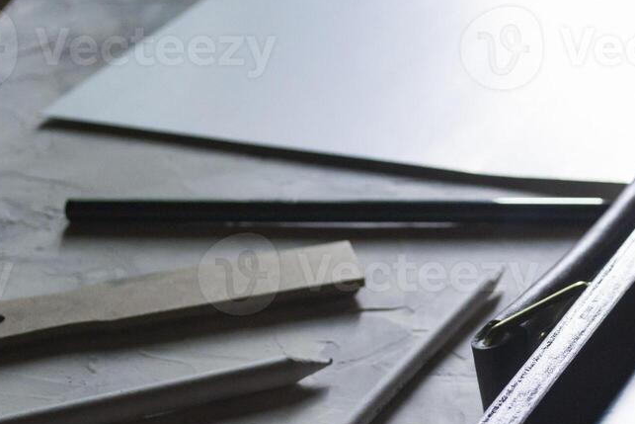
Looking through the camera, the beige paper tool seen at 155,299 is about 64 centimetres away.
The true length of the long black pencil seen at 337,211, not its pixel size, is 16 centimetres.
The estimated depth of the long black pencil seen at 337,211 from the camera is 68 centimetres.
